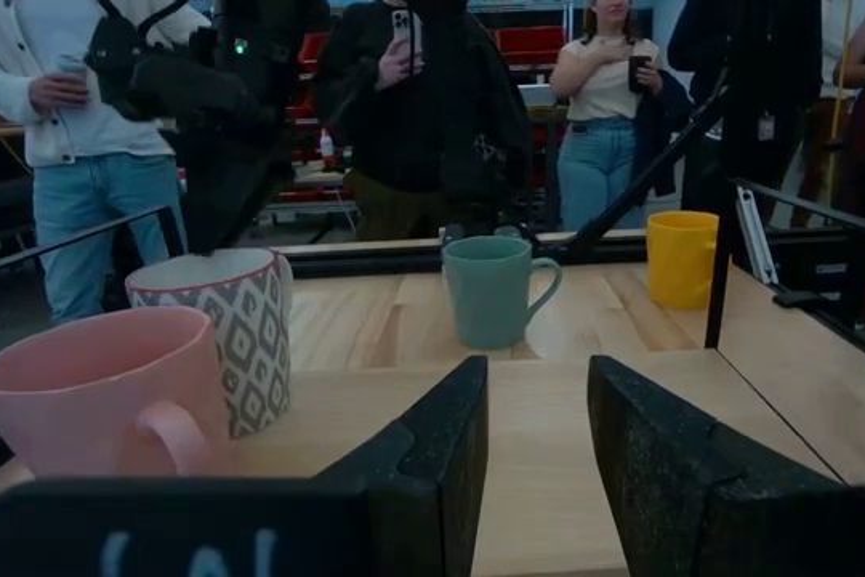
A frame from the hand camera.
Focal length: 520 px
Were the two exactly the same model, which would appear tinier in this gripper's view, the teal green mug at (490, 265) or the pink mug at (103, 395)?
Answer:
the teal green mug
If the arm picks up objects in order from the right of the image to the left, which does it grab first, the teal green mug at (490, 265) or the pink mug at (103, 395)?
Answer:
the teal green mug
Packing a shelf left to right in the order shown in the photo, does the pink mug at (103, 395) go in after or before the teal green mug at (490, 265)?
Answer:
before
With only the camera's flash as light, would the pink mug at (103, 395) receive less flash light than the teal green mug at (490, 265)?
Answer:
no
